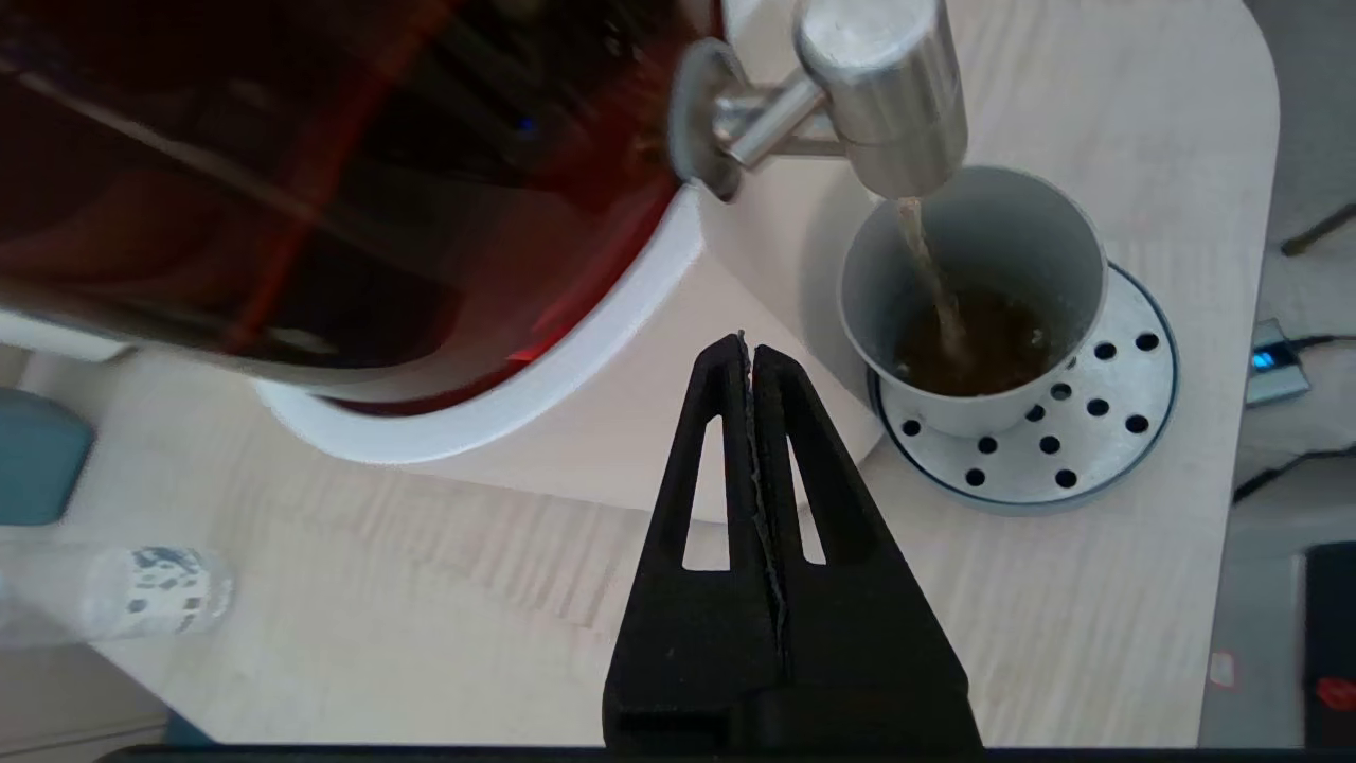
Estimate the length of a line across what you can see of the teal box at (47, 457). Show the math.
Physical span ≈ 13.6 cm
Endpoints: (47, 398), (47, 524)
Apparent span = 524 - 398 = 126 px
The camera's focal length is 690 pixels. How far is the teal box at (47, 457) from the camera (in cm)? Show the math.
Depth = focal length · physical span / apparent span = 690 · 13.6 / 126 = 74.5 cm
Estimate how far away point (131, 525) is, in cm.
66.8
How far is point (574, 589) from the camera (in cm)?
42.2
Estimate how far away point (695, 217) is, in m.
0.159
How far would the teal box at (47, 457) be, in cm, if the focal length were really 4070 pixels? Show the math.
Depth = focal length · physical span / apparent span = 4070 · 13.6 / 126 = 439.3 cm
